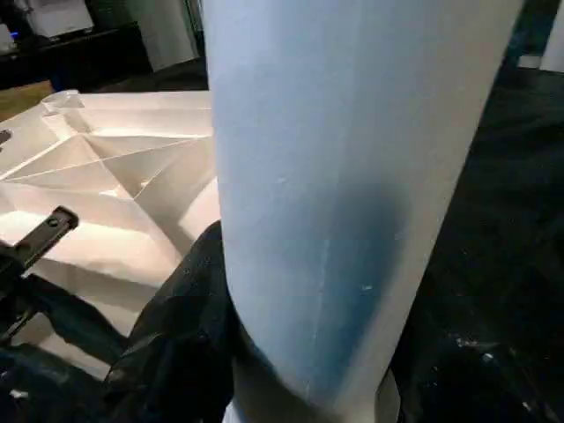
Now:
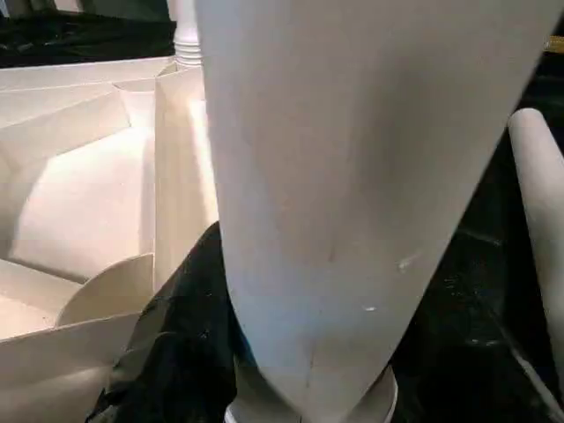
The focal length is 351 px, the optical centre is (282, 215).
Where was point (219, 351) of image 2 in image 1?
on the gripper
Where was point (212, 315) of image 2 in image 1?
on the gripper
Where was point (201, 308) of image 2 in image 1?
on the gripper
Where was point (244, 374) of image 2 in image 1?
on the gripper
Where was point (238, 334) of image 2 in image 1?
on the gripper
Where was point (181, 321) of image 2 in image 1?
on the gripper
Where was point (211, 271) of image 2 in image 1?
on the gripper
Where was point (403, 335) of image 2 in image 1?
on the gripper
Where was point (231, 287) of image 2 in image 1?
on the gripper
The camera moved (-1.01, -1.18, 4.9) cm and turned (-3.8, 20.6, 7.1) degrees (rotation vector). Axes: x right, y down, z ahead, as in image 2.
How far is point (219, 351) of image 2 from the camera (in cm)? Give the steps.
Same point in image 1: it moves with the camera, so can't triangulate
Depth ≈ 6.3 cm
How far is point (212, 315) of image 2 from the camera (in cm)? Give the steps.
Same point in image 1: it moves with the camera, so can't triangulate
Depth ≈ 6.5 cm
